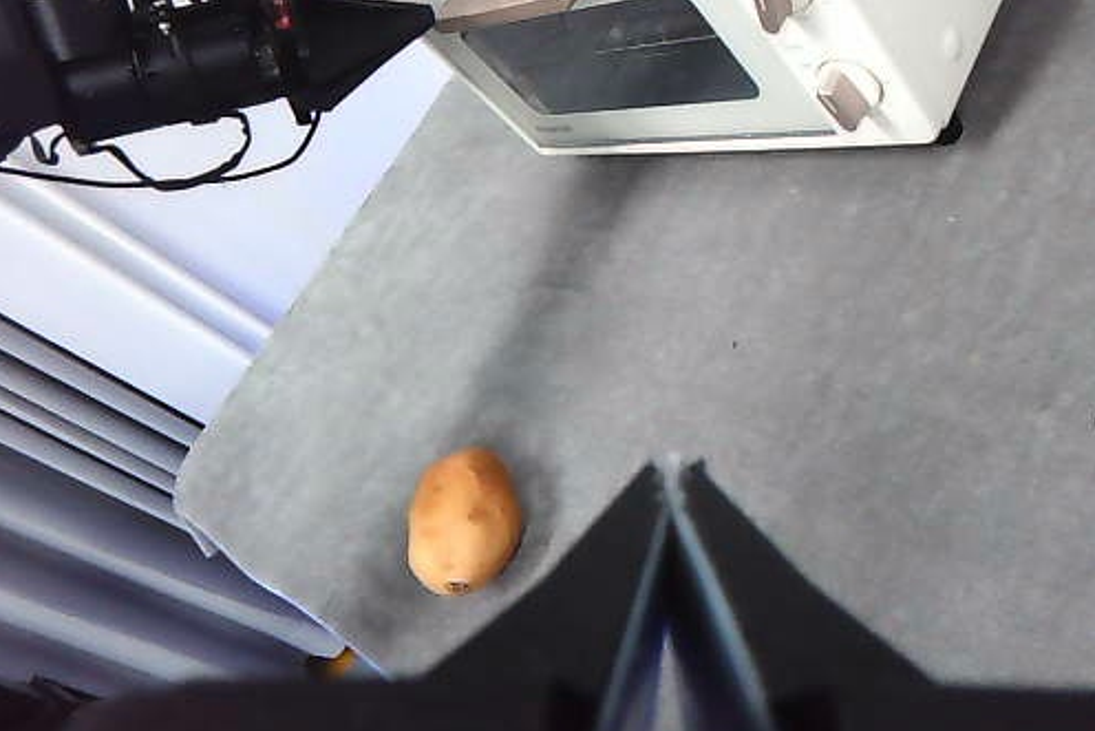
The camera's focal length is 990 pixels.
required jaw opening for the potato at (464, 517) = 0.063 m
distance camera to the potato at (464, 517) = 0.562 m
